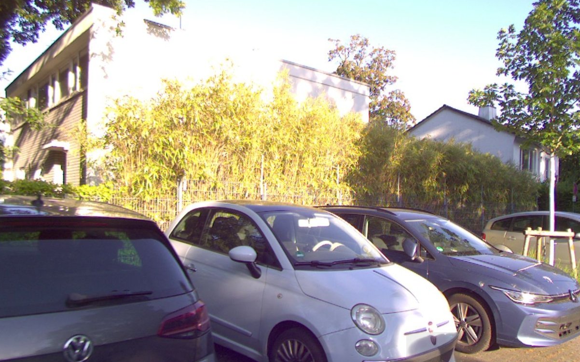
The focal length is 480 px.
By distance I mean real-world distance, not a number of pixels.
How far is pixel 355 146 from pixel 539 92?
14.9ft

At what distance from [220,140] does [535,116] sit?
5.91 metres

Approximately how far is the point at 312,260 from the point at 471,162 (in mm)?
13037

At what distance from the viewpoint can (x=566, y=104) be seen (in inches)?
339

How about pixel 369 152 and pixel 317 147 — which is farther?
pixel 369 152

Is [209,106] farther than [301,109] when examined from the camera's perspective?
No

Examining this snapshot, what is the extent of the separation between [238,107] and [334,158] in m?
3.24

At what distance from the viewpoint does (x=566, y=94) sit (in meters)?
8.67

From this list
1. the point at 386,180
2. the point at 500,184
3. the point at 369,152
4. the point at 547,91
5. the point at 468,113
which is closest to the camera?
the point at 547,91

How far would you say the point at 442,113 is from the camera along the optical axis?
105 feet

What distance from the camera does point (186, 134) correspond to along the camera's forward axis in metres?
9.26

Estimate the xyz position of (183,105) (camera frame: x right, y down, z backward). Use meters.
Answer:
(-2.11, -1.43, -9.54)

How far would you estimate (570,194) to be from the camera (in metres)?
22.7

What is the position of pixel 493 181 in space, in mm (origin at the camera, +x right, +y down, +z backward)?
(7686, 42, -18103)

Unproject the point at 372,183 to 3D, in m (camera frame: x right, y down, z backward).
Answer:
(2.28, 0.08, -13.20)

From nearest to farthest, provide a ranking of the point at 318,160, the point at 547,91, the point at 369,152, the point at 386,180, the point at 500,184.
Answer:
the point at 547,91 < the point at 318,160 < the point at 369,152 < the point at 386,180 < the point at 500,184

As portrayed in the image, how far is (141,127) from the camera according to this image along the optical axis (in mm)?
8555

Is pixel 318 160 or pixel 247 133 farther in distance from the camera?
pixel 318 160

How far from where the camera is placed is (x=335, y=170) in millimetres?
12521

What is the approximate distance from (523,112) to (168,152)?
22.4 feet

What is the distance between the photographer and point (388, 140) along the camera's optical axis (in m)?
12.9

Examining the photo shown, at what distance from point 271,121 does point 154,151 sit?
277 cm

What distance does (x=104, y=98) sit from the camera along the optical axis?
28.0 feet
